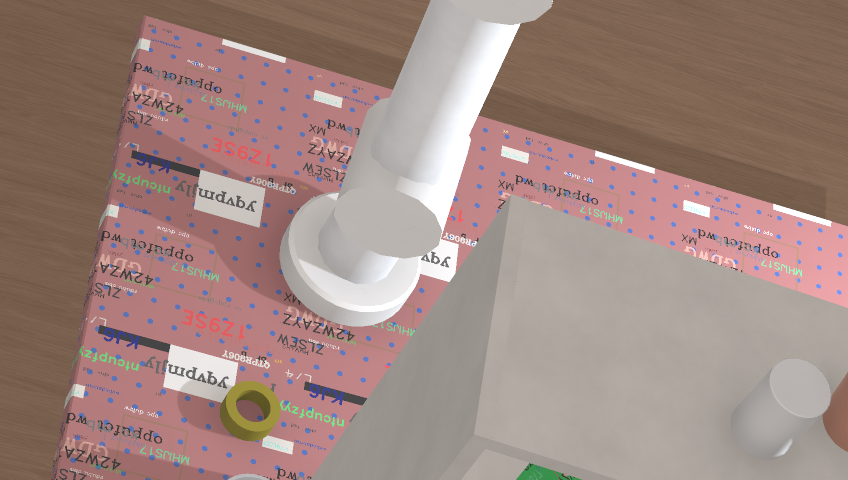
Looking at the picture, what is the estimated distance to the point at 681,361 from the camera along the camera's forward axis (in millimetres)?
2279

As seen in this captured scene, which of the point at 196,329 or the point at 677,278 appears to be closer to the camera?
the point at 677,278

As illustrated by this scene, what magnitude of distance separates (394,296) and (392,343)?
46mm

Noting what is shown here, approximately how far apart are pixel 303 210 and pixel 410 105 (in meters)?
0.266

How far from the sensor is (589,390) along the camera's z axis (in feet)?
7.338

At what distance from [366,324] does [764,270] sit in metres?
0.441

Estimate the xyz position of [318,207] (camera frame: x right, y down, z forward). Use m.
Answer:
(-0.097, -0.030, 2.826)

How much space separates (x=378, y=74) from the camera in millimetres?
4115

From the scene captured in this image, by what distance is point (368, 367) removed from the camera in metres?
2.797

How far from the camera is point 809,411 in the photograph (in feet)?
7.247

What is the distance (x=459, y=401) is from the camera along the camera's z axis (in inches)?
88.72

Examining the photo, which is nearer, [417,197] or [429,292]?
[417,197]

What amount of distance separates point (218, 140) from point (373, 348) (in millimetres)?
248

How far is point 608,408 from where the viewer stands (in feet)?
7.330

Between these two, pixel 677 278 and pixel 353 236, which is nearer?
pixel 677 278

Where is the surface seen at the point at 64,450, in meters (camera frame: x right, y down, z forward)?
(-0.309, 0.181, 2.644)

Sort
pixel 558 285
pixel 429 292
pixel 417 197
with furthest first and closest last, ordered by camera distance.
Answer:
pixel 429 292 → pixel 417 197 → pixel 558 285

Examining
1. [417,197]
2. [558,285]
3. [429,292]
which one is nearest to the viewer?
[558,285]

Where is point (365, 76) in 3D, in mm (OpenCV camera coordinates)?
(-78, -218, 4106)

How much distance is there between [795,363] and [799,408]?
0.037 metres

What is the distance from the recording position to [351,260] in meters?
2.769

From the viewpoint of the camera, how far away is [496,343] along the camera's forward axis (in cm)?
222.9

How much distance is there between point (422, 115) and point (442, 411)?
37.2cm
